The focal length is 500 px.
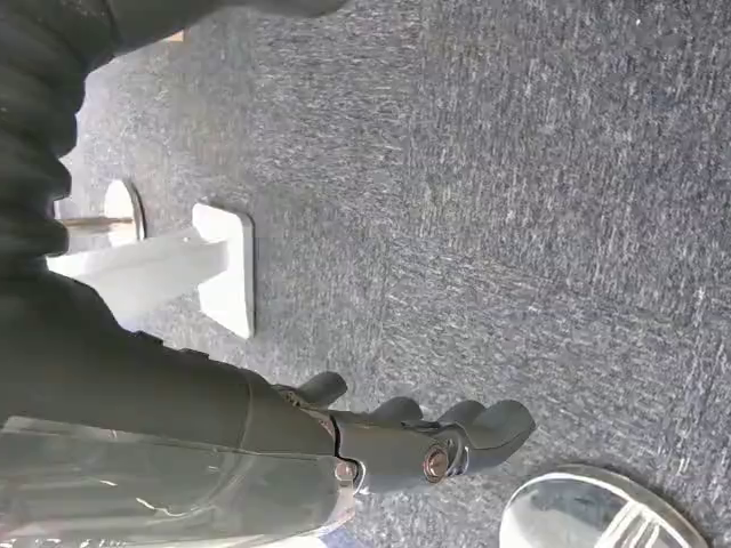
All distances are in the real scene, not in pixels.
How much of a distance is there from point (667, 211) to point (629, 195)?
1.59 inches

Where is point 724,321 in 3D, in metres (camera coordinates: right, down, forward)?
(0.345, 0.045, 0.446)

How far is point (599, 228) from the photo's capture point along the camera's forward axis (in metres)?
0.522

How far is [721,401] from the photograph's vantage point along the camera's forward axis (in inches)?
18.17

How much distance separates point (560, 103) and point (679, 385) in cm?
32.7

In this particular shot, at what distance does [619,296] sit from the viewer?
519 millimetres

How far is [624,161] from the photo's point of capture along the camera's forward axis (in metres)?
0.489

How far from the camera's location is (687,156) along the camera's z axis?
0.444 m

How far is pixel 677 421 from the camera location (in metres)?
0.497

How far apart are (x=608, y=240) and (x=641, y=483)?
0.284 m

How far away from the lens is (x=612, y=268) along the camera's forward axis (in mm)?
519

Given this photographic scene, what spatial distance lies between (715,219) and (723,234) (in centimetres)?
1.6

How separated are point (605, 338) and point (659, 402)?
86mm

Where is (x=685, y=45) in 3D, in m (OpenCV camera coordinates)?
(0.292, -0.209, 0.428)

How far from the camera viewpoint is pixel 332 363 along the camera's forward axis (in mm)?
972

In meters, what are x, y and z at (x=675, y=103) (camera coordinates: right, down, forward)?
(0.292, -0.161, 0.443)

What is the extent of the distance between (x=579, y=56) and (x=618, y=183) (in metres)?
0.140

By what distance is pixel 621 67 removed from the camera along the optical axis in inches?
18.60
